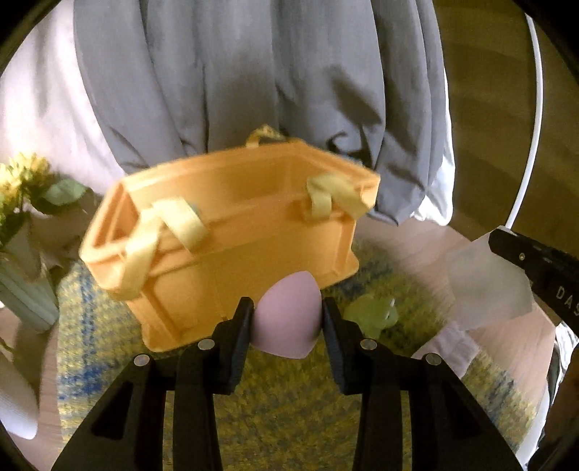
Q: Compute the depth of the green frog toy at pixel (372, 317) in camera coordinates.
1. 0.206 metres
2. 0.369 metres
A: 1. 0.206 metres
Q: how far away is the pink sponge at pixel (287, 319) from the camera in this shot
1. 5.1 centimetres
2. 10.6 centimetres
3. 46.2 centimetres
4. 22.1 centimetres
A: 2. 10.6 centimetres
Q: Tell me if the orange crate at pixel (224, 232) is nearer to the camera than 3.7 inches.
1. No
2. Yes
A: 1. No
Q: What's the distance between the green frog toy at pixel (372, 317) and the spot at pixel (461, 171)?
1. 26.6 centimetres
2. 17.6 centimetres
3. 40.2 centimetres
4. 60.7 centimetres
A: 3. 40.2 centimetres
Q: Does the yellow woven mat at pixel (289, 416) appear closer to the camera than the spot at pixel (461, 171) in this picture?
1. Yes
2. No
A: 1. Yes
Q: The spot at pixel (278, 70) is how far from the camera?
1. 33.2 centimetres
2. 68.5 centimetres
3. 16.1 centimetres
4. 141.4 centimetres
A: 1. 33.2 centimetres
